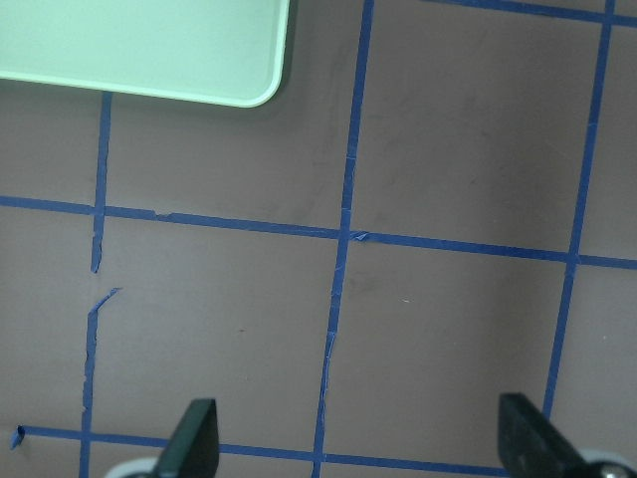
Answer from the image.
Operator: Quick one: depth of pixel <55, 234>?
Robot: 456 millimetres
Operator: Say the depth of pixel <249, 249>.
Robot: 463 millimetres
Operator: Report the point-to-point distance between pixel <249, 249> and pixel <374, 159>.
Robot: 153 millimetres
